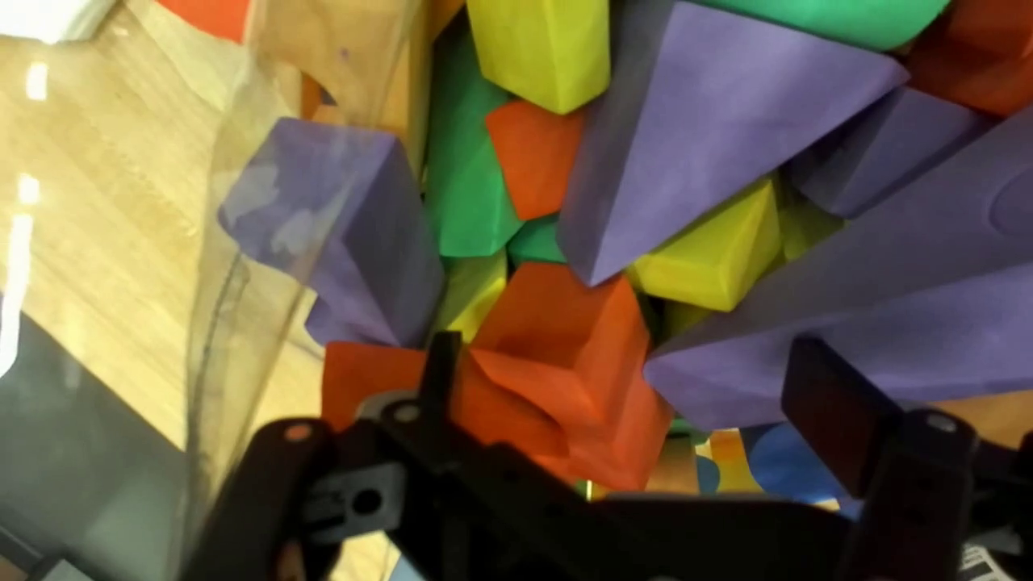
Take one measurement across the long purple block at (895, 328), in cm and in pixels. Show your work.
Real size ~ 4.8 cm
Edges: (834, 235), (942, 399)
Apparent size = sqrt((942 - 834)**2 + (399 - 235)**2) = 196 px
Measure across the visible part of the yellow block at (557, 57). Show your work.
Real size ~ 3.6 cm
Edges: (478, 57), (609, 57)
Apparent size = 609 - 478 = 131 px
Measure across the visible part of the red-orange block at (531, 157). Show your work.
Real size ~ 2.4 cm
Edges: (501, 167), (579, 142)
Apparent size = sqrt((579 - 501)**2 + (167 - 142)**2) = 82 px
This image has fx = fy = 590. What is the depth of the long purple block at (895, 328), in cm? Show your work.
Depth = focal length * real size / apparent size = 590 * 4.8 / 196 = 14.4 cm
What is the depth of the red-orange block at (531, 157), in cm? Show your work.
Depth = focal length * real size / apparent size = 590 * 2.4 / 82 = 17.3 cm
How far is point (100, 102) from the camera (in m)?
0.263
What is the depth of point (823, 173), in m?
0.177
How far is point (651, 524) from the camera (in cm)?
8.8
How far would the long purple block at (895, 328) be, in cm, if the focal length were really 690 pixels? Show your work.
Depth = focal length * real size / apparent size = 690 * 4.8 / 196 = 16.9 cm
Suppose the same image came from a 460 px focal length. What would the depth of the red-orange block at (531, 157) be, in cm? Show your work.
Depth = focal length * real size / apparent size = 460 * 2.4 / 82 = 13.5 cm
